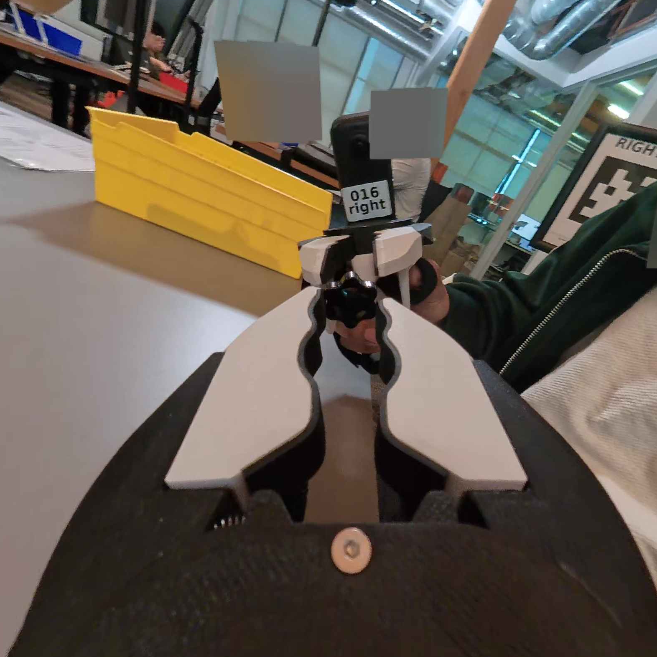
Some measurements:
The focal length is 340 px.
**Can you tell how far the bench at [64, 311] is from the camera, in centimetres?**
25.9 centimetres.

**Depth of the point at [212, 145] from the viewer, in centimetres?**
57.4 centimetres.

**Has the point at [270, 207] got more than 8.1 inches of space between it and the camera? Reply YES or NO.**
YES.

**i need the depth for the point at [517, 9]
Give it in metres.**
2.953 metres.

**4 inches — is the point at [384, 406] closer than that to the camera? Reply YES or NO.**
YES.

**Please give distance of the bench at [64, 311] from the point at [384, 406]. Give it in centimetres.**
27.1 centimetres.

